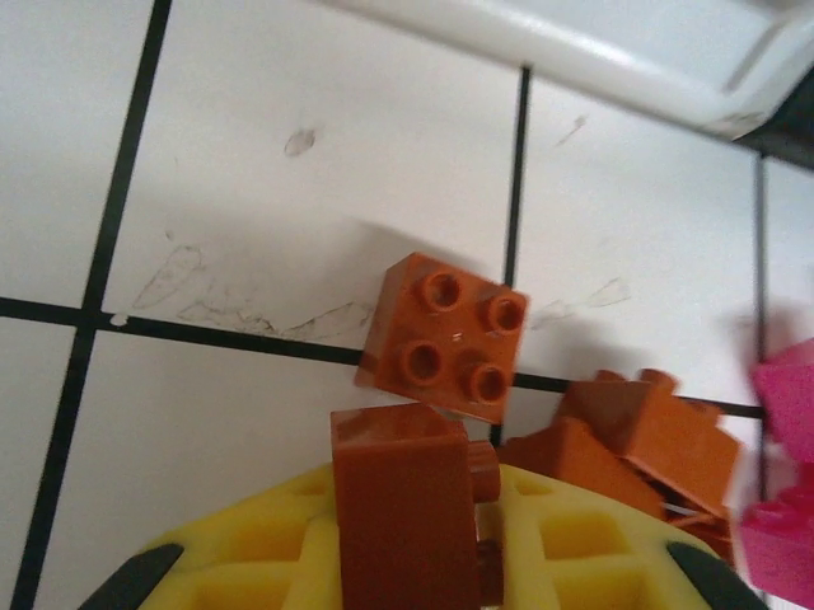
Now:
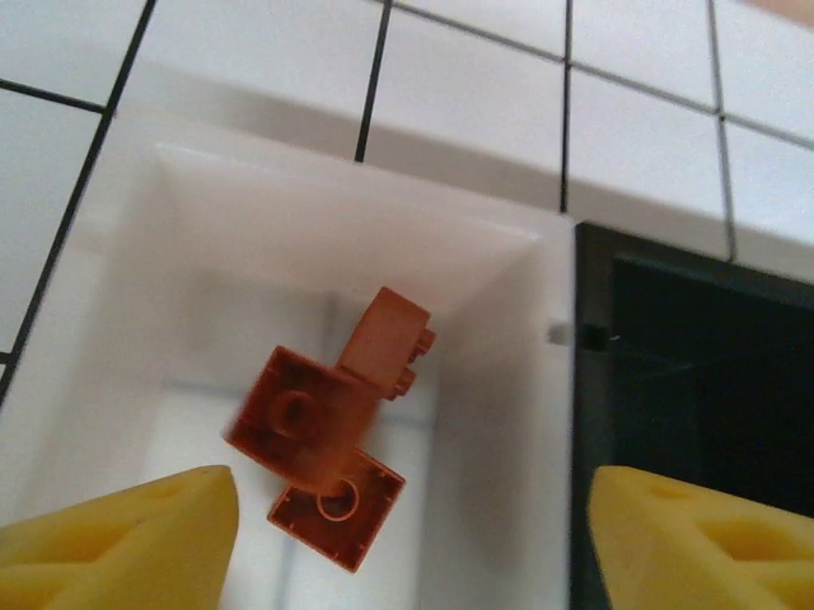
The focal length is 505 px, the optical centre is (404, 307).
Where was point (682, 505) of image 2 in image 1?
on the gripper
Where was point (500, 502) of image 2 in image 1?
out of view
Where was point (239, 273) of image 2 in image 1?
out of view
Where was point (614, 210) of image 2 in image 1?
out of view
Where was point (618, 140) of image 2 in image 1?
out of view
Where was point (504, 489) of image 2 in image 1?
out of view
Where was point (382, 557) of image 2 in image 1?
out of view
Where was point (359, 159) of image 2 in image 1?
out of view
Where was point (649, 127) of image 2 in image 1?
out of view
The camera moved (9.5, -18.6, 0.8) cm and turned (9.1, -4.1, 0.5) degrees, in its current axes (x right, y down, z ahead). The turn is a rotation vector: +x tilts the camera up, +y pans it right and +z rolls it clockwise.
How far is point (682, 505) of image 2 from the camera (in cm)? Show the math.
Match in image 1: it moves with the camera, so can't triangulate
Estimated depth ≈ 7.3 cm
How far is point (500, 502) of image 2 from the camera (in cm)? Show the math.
Match in image 1: out of view, so can't triangulate
Estimated depth ≈ 13.0 cm
